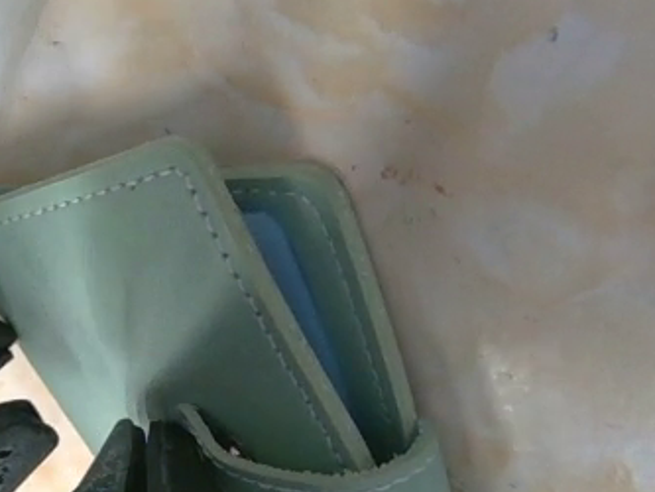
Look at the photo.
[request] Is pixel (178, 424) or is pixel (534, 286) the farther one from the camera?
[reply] pixel (178, 424)
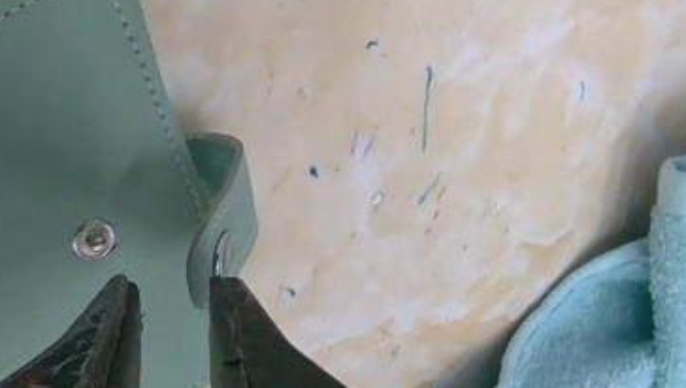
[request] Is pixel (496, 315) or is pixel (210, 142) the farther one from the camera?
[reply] pixel (496, 315)
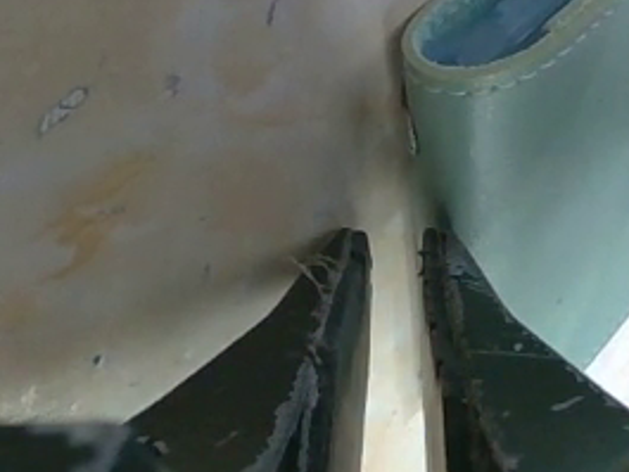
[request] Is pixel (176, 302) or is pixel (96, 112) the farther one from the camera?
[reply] pixel (176, 302)
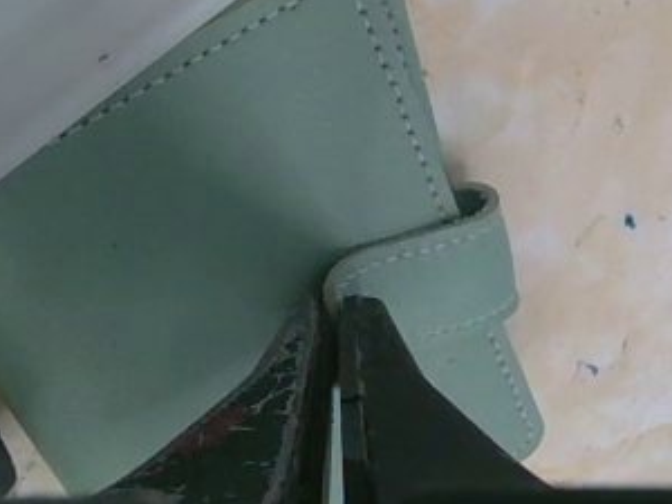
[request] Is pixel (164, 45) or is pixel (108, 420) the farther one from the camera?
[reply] pixel (108, 420)
